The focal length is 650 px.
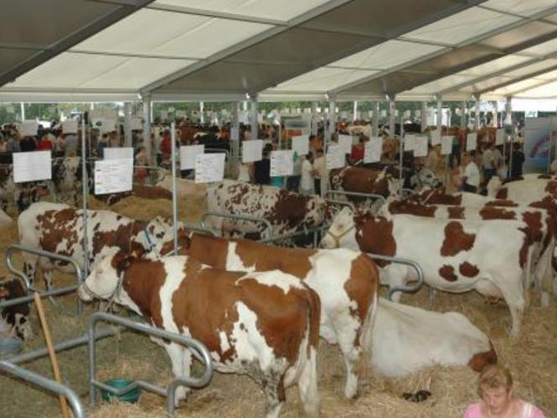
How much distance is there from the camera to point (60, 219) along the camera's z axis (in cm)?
883

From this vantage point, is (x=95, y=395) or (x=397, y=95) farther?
(x=397, y=95)

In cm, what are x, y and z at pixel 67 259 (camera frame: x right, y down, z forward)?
(-217, 53, 672)

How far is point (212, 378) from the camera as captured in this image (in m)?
6.36

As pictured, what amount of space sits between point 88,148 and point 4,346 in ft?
38.3

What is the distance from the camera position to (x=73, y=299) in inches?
347

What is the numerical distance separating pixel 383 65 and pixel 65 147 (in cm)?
940

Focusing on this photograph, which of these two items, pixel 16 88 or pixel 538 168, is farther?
pixel 538 168

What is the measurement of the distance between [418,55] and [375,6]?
20.9 ft

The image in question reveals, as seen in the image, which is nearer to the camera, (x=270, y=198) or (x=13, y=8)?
(x=13, y=8)

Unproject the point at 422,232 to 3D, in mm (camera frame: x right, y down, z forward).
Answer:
(1828, 294, 8347)

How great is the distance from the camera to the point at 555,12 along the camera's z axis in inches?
639

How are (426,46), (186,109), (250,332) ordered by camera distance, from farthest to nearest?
1. (186,109)
2. (426,46)
3. (250,332)

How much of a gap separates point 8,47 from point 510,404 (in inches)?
395

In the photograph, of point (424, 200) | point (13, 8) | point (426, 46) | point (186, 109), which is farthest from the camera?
point (186, 109)

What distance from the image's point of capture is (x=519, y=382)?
6021 millimetres

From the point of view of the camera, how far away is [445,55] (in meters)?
19.0

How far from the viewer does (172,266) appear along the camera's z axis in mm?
5691

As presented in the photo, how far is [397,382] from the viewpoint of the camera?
6.02 meters

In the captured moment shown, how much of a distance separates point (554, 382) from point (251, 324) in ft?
10.3

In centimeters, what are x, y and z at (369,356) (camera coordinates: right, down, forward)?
(87, 140, 627)

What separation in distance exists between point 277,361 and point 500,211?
17.9 feet

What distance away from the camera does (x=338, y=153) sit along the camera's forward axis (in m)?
11.5
